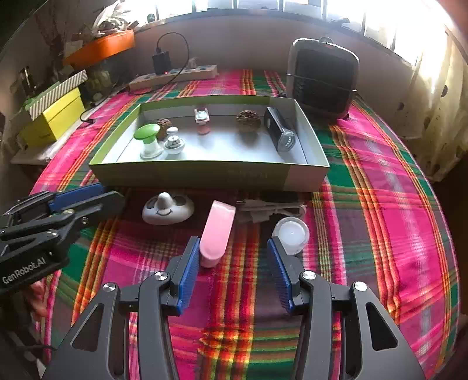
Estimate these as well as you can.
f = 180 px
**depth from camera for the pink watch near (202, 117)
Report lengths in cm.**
about 21.4 cm

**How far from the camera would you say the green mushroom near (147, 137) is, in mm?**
about 176 mm

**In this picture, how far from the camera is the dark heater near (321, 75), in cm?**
about 20.7 cm

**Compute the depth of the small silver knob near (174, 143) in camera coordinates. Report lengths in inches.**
about 7.4 in

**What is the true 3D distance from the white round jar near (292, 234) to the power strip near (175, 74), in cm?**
about 47.4 cm

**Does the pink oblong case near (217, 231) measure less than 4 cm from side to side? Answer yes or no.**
yes

